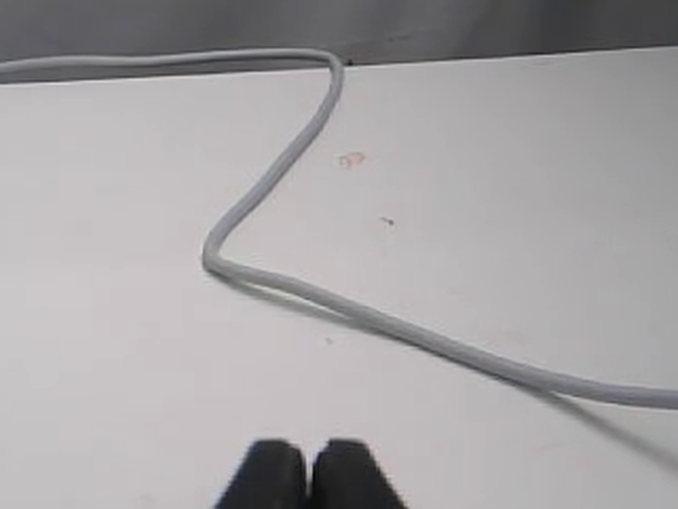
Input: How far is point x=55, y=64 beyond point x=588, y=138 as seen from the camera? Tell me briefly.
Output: The range offset of point x=55, y=64 beyond point x=588, y=138 is 33.3 centimetres.
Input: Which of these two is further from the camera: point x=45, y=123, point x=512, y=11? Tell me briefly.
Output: Between point x=512, y=11 and point x=45, y=123, the one that lies farther from the camera is point x=512, y=11.
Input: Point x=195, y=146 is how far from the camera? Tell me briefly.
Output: In this image, the depth of point x=195, y=146 is roughly 58.9 centimetres.
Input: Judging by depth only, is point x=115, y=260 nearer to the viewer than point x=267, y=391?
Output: No
